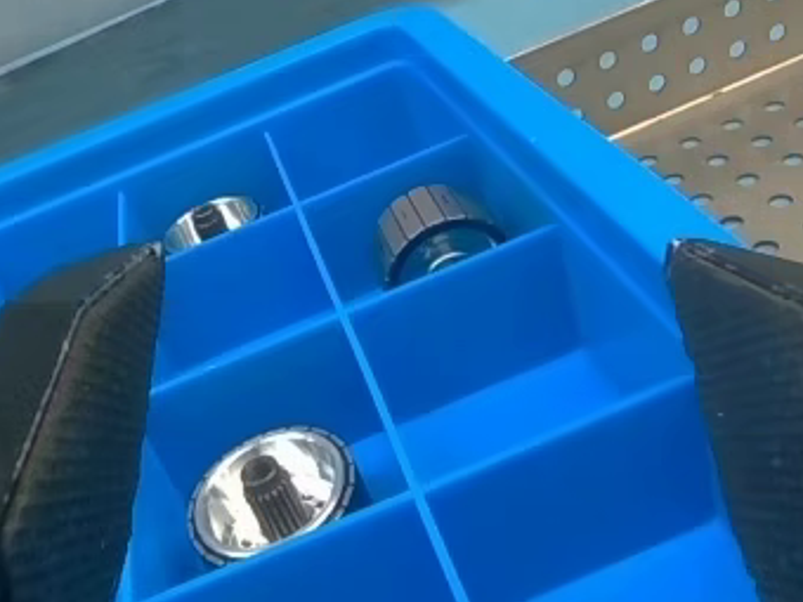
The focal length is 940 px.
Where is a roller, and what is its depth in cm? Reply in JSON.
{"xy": [272, 492], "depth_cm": 17.3}
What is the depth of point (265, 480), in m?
0.175
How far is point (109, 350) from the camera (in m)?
0.082
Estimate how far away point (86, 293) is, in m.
0.083
